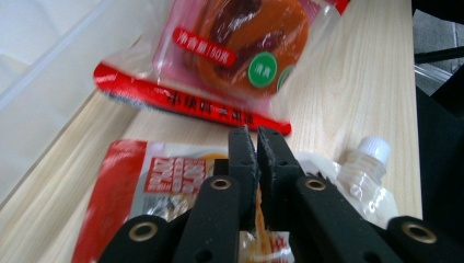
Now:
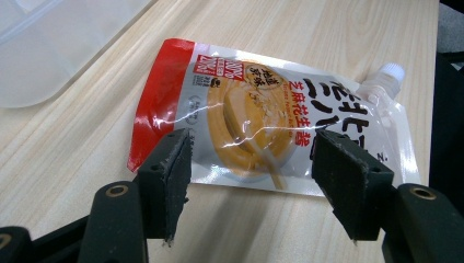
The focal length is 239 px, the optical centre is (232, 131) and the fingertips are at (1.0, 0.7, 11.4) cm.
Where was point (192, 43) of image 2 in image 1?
[143, 143]
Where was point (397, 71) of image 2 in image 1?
[380, 150]
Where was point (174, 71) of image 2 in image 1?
[120, 195]
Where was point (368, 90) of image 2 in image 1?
[350, 177]
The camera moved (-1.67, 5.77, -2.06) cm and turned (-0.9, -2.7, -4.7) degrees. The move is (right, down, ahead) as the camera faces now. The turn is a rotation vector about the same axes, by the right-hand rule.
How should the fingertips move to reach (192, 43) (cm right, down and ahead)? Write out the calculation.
In image 1: (143, 143)
Lens distortion: small
With the camera's turn undone = (143, 143) rotated by (0.9, 2.7, 4.7) degrees = (155, 132)
Disparity in y = 132 - 43 = 89 px
Pixels from centre = 132 - 131 = 1 px
Depth = (focal length * move down - pixels from centre * move ahead) / disparity = (239 * 5.77 - 1 * (-2.06)) / 89 = (1379.03 - (-2.06)) / 89 = 1381.09 / 89 = 15.5 cm
Right of the camera = (x - centre x) * depth / focal length = (192 - 232) * 15.5 / 239 = -2.6 cm
Down from the camera = (y - centre y) * depth / focal length = (43 - 131) * 15.5 / 239 = -5.7 cm
From the fingertips = (right, down, depth) - fingertips = (-2.6, -5.7, 15.5) - (1.0, 0.7, 11.4) = (-3.6, -6.4, 4.1) cm
Would closing now pinch that exact spot? no
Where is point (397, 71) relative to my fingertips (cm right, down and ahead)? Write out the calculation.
In image 1: (380, 150)
Lens distortion: small
With the camera's turn undone = (380, 150) rotated by (0.9, 2.7, 4.7) degrees = (394, 160)
Disparity in y = 160 - 71 = 89 px
Pixels from centre = 160 - 131 = 29 px
Depth = (focal length * move down - pixels from centre * move ahead) / disparity = (239 * 5.77 - 29 * (-2.06)) / 89 = (1379.03 - (-59.74)) / 89 = 1438.77 / 89 = 16.2 cm
Right of the camera ~ 11.4 cm
Down from the camera ~ -4.1 cm
From the fingertips = (right, down, depth) - fingertips = (11.4, -4.1, 16.2) - (1.0, 0.7, 11.4) = (10.4, -4.8, 4.8) cm
Would closing now pinch that exact spot? no
